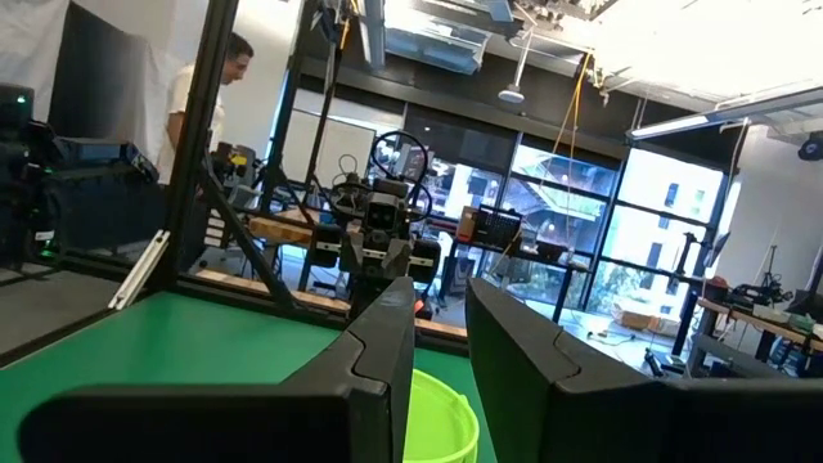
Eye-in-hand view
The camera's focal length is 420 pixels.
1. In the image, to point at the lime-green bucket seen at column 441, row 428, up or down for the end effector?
Down.
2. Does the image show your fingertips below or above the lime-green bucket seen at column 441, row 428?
Above.
